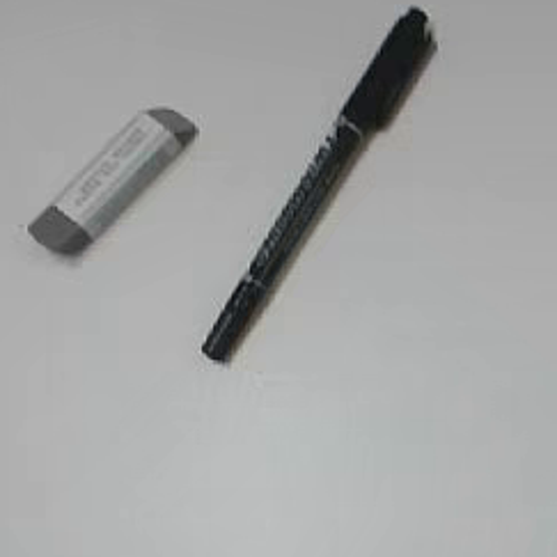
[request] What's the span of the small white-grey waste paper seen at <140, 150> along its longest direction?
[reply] 63 millimeters.
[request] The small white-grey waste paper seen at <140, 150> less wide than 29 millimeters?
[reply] yep
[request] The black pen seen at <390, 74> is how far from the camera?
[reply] Maybe 372 millimeters.
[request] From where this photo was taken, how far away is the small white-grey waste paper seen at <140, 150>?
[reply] About 373 millimeters from the camera.
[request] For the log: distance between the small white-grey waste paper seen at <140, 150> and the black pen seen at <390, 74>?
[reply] They're about 86 millimeters apart.
